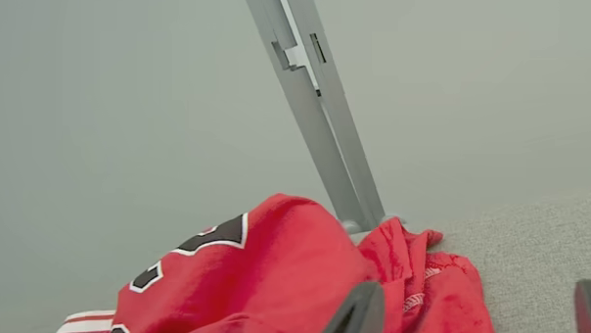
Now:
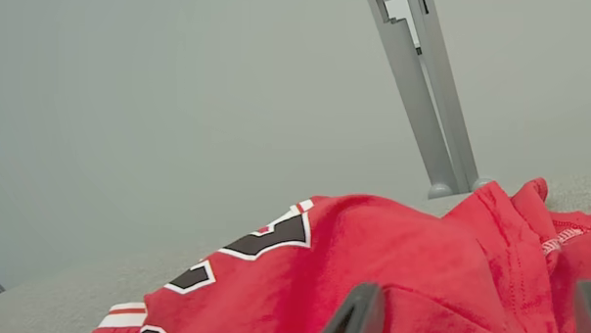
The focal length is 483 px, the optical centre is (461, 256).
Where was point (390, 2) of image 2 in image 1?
[289, 50]
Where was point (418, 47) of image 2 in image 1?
[317, 90]
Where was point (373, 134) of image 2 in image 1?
[279, 174]
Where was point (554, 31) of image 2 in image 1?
[445, 80]
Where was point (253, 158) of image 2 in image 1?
[157, 199]
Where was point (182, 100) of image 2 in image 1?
[79, 142]
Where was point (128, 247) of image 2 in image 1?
[23, 293]
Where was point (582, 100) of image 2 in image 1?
[476, 142]
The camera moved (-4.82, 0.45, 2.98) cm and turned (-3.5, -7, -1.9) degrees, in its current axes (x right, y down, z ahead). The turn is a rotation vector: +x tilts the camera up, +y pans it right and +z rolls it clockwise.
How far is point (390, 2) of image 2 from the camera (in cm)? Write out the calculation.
Match in image 1: (289, 50)
Lens distortion: small
With the camera's turn undone = (289, 50) rotated by (3.5, 7, 1.9) degrees = (356, 17)
Disparity in x = 356 − 390 = -34 px
Pixels from centre = 356 − 461 = -105 px
Depth = (focal length × move right − pixels from centre × move ahead) / disparity = (483 × (-4.82) − (-105) × 2.98) / (-34) = (-2328.06 − (-312.9)) / (-34) = -2015.16 / (-34) = 59.3 cm
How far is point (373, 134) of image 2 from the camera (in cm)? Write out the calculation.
Match in image 1: (279, 174)
Lens distortion: small
With the camera's turn undone = (279, 174) rotated by (3.5, 7, 1.9) degrees = (345, 142)
Disparity in x = 345 − 373 = -28 px
Pixels from centre = 345 − 461 = -116 px
Depth = (focal length × move right − pixels from centre × move ahead) / disparity = (483 × (-4.82) − (-116) × 2.98) / (-28) = (-2328.06 − (-345.68)) / (-28) = -1982.38 / (-28) = 70.8 cm
